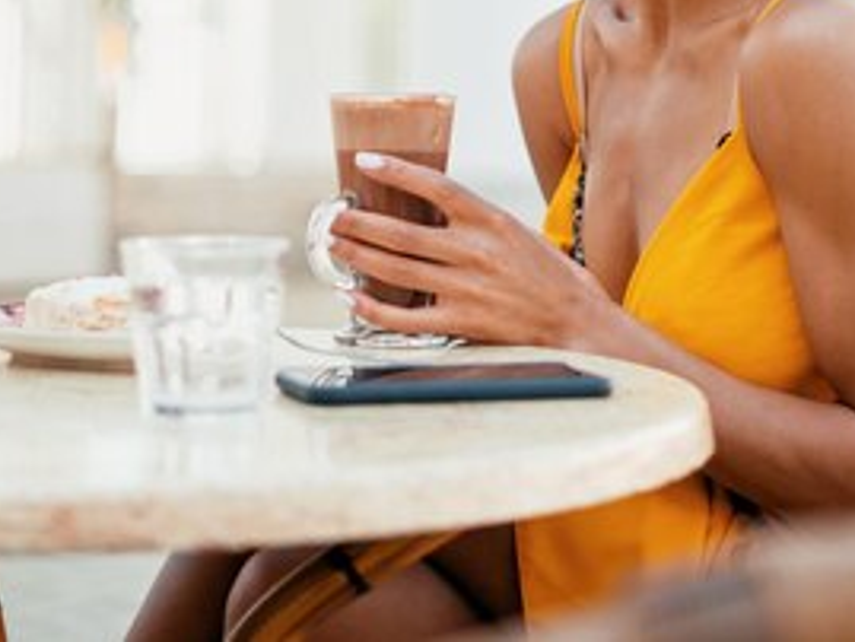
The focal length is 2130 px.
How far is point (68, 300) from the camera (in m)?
1.673
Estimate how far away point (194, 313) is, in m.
1.328
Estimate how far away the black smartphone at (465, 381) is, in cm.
141.9
